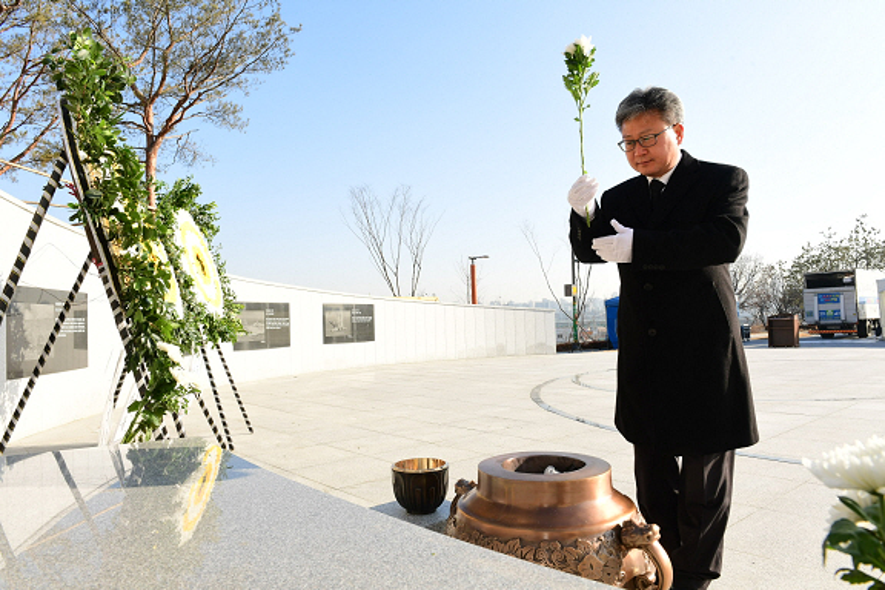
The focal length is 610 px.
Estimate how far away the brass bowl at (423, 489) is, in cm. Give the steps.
Edge pixels: (392, 484), (448, 484)
Physical span ≈ 26.8 cm
Span in pixels = 448 - 392 = 56 px
Depth = focal length * physical span / span in pixels = 610 * 26.8 / 56 = 291.9 cm
